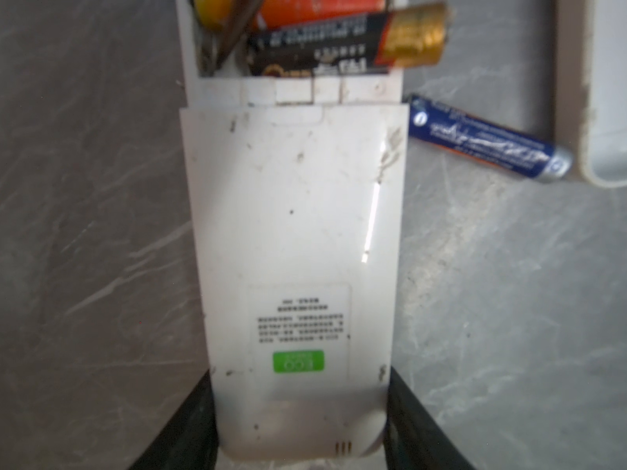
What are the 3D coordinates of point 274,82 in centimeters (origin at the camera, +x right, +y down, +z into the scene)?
(-0.9, -3.4, 6.2)

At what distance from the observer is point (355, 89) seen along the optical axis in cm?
6.2

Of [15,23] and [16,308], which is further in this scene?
[16,308]

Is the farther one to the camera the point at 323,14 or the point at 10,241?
the point at 10,241

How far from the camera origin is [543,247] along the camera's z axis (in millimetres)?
83

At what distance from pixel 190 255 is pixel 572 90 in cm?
11.8

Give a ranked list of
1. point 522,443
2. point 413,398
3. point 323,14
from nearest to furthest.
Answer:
point 323,14, point 413,398, point 522,443

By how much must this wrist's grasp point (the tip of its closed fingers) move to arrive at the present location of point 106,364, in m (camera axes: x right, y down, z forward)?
(-0.082, 0.001, 0.013)

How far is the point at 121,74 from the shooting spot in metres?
0.08

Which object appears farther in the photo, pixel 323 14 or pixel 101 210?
pixel 101 210

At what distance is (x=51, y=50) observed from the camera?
0.08 meters

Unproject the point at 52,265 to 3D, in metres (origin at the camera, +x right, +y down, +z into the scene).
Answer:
(-0.102, 0.011, 0.098)

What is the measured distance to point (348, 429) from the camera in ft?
0.27

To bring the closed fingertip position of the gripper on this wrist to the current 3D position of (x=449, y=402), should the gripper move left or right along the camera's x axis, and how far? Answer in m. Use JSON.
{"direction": "right", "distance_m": 0.055}

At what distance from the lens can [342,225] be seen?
0.223 feet

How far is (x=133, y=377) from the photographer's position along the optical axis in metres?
0.11

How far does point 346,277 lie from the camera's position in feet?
0.23

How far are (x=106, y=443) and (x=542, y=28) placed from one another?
8.43 inches

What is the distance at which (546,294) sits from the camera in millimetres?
87

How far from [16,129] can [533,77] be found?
16.3 cm

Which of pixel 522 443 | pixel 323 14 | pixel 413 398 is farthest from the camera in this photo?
pixel 522 443

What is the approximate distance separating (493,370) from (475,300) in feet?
0.09

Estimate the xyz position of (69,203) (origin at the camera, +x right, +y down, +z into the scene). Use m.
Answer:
(-0.088, -0.011, 0.091)

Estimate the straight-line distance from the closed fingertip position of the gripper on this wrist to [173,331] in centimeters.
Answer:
5.2

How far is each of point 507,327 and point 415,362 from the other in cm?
3.2

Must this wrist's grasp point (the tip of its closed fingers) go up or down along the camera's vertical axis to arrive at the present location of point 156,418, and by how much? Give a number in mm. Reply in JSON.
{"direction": "down", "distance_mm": 26}

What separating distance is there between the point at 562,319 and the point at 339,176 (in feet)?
0.28
